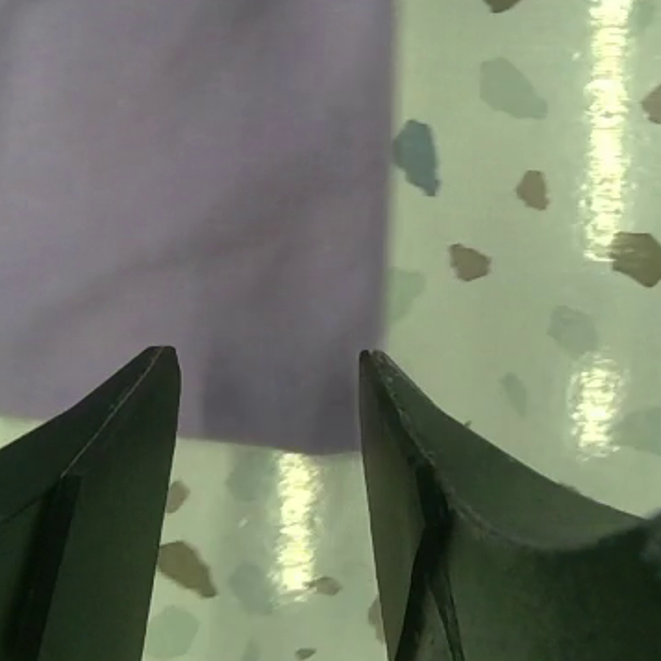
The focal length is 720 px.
measured fingertip distance to the purple cloth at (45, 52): 112 millimeters.
